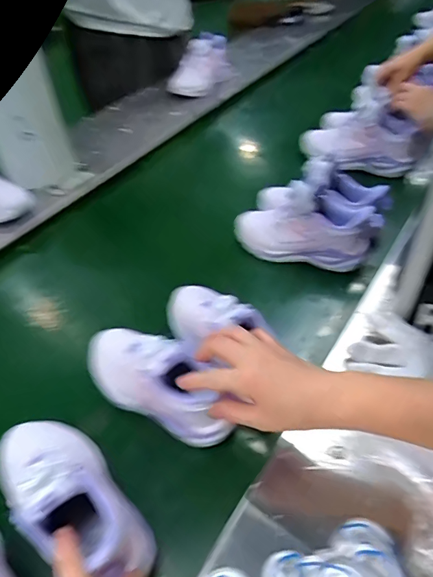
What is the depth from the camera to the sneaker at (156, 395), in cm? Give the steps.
Edges: (88, 347), (234, 426)
True size across the view ≈ 19.0 cm
Apparent size = sqrt((234 - 88)^2 + (426 - 347)^2) = 166 px
Focal length ≈ 410 px
Distance from the camera = focal length * true size / apparent size = 410 * 19.0 / 166 = 46.9 cm
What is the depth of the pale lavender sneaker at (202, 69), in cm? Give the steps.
Edges: (202, 32), (202, 97)
True size across the view ≈ 18.3 cm
Apparent size = 97 - 32 = 65 px
Distance from the camera = focal length * true size / apparent size = 410 * 18.3 / 65 = 115.4 cm
